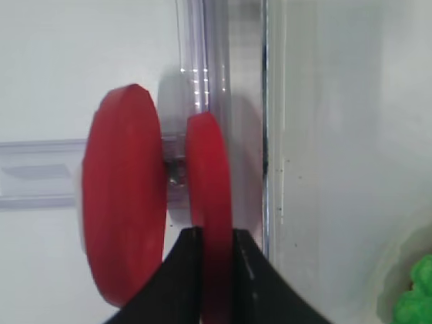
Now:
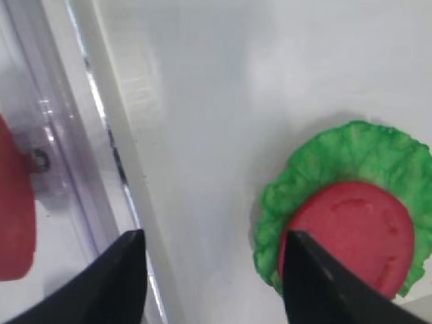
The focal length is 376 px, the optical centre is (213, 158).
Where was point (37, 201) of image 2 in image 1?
[167, 210]
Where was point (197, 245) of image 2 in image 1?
[316, 295]
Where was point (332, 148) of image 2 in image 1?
out of view
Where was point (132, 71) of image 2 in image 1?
[298, 98]
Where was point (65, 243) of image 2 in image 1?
hidden
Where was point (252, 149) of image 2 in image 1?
[409, 208]
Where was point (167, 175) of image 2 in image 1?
[304, 214]
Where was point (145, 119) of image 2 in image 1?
[296, 151]
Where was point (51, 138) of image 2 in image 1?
hidden
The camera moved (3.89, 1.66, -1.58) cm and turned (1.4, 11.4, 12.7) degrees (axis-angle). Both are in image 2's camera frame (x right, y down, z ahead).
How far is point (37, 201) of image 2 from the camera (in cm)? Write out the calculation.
Match in image 1: (167, 210)
Lens distortion: small
Corrected for the turn = (167, 210) rotated by (-1.4, -11.4, -12.7) degrees = (103, 240)
Parallax in x = 103 - 37 = 66 px
Pixels from centre = 103 - 213 = -110 px
Depth = (focal length * move right - pixels from centre * move ahead) / parallax = (376 * 3.89 - (-110) * (-1.58)) / 66 = (1462.64 - 173.8) / 66 = 1288.84 / 66 = 19.5 cm
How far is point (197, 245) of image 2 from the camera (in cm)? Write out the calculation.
Match in image 1: (316, 295)
Lens distortion: small
Corrected for the turn = (316, 295) rotated by (-1.4, -11.4, -12.7) degrees = (267, 282)
Parallax in x = 267 - 197 = 70 px
Pixels from centre = 267 - 213 = 54 px
Depth = (focal length * move right - pixels from centre * move ahead) / parallax = (376 * 3.89 - 54 * (-1.58)) / 70 = (1462.64 - (-85.32)) / 70 = 1547.96 / 70 = 22.1 cm
